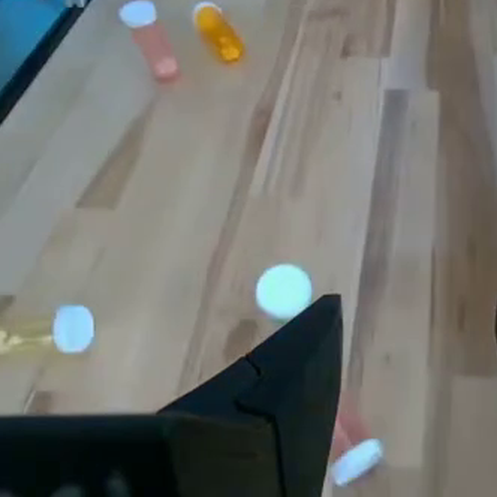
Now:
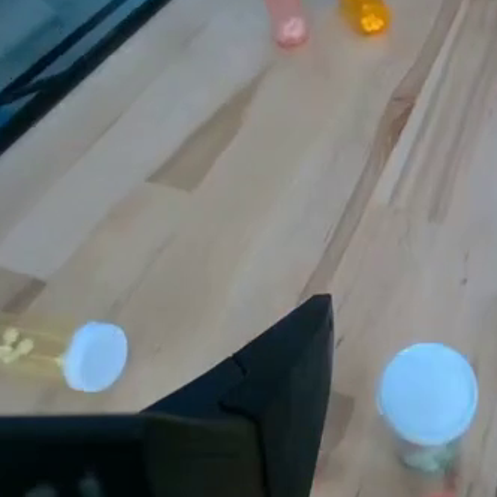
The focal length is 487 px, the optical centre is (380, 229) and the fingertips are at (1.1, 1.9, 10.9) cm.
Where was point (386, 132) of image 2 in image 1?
[254, 139]
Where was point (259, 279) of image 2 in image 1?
[177, 262]
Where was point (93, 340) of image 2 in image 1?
[68, 318]
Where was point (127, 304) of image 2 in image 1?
[86, 295]
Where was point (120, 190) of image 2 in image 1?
[54, 218]
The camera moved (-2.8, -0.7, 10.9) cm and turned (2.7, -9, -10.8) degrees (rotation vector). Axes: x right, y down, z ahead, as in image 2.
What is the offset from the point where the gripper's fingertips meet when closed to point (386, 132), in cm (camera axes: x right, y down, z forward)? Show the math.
Match in image 1: (254, 139)
Lens distortion: small
Without the rotation = (254, 139) rotated by (-2.7, 9, 10.8) degrees = (349, 150)
Disparity in x = 349 - 386 = -37 px
Pixels from centre = 349 - 380 = -31 px
Depth = (focal length · move right - pixels from centre · move ahead) / disparity = (487 · (-2.8) - (-31) · 10.9) / (-37) = (-1363.6 - (-337.9)) / (-37) = -1025.7 / (-37) = 27.7 cm
Right of the camera = (x - centre x) · depth / focal length = (386 - 380) · 27.7 / 487 = 0.3 cm
Down from the camera = (y - centre y) · depth / focal length = (132 - 229) · 27.7 / 487 = -5.5 cm
From the fingertips = (right, down, depth) - fingertips = (0.3, -5.5, 27.7) - (1.1, 1.9, 10.9) = (-0.8, -7.4, 16.8) cm
Between the fingers? no
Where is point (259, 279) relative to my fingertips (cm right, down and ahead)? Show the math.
Match in image 1: (177, 262)
Lens distortion: small
Without the rotation = (177, 262) rotated by (-2.7, 9, 10.8) degrees = (257, 253)
Disparity in y = 253 - 279 = -26 px
Pixels from centre = 253 - 229 = 24 px
Depth = (focal length · move down - pixels from centre · move ahead) / disparity = (487 · (-0.7) - 24 · 10.9) / (-26) = (-340.9 - 261.6) / (-26) = -602.5 / (-26) = 23.2 cm
Right of the camera = (x - centre x) · depth / focal length = (259 - 380) · 23.2 / 487 = -5.8 cm
Down from the camera = (y - centre y) · depth / focal length = (279 - 229) · 23.2 / 487 = 2.4 cm
From the fingertips = (right, down, depth) - fingertips = (-5.8, 2.4, 23.2) - (1.1, 1.9, 10.9) = (-6.9, 0.5, 12.3) cm
Between the fingers? no
